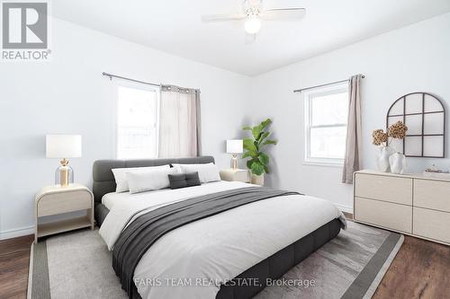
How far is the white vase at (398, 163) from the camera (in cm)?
276.4
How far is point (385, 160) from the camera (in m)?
2.932
